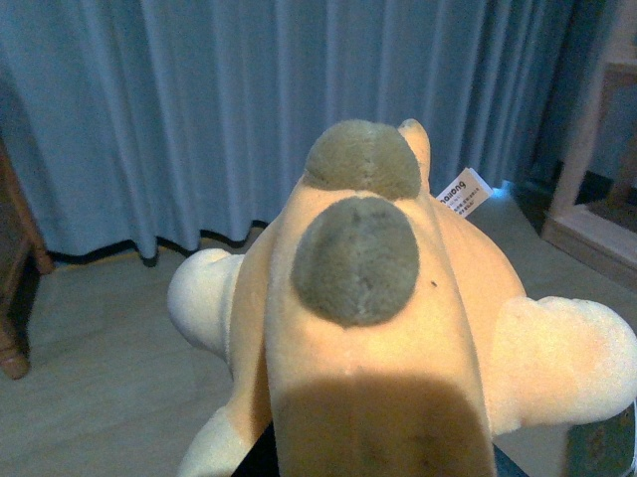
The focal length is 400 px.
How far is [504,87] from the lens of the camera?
3.805ft

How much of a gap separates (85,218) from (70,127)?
22.0 centimetres

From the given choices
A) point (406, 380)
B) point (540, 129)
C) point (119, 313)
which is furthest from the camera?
point (540, 129)

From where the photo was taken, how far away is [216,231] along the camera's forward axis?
110.5cm

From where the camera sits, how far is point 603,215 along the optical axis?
1.153m

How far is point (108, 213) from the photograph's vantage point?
3.313 ft

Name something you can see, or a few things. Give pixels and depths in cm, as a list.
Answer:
- orange-yellow plush animal (388, 328): 6.7 cm

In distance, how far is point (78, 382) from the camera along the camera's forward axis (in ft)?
2.403

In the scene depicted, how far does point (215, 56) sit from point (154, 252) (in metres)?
0.521

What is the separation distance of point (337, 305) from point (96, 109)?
998mm

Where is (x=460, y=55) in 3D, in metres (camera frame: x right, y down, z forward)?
(0.385, -0.512, 1.071)

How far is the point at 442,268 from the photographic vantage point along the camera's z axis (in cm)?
7.9

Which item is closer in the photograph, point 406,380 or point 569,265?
point 406,380

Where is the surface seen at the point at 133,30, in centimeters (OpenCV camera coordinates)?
(-37.8, -43.5, 80.2)

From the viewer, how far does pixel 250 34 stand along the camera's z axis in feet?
2.903

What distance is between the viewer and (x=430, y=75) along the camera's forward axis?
3.447 ft

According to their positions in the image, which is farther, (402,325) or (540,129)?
(540,129)

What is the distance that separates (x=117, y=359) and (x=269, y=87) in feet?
2.240
